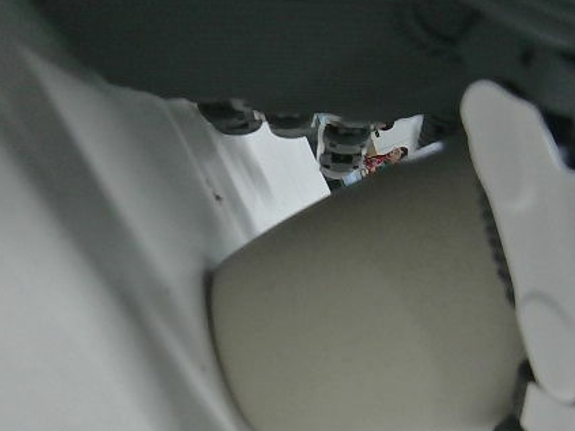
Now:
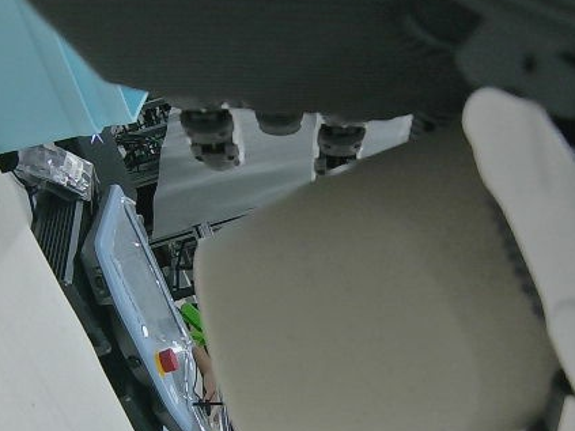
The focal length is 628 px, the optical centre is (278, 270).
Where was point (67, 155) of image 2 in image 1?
hidden
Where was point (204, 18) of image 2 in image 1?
on the gripper
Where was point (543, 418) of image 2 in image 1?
on the gripper
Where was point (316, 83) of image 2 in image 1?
on the gripper
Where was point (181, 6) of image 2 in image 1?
on the gripper
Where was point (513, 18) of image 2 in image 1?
on the gripper
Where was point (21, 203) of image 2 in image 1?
hidden
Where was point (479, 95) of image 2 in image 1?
on the gripper
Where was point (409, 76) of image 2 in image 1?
on the gripper
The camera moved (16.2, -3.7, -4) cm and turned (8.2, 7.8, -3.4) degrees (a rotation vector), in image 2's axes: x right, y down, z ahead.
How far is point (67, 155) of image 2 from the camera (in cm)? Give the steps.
Same point in image 1: hidden, so can't triangulate
Depth ≈ 80.7 cm
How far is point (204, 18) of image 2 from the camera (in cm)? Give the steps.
Same point in image 1: it moves with the camera, so can't triangulate
Depth ≈ 8.0 cm
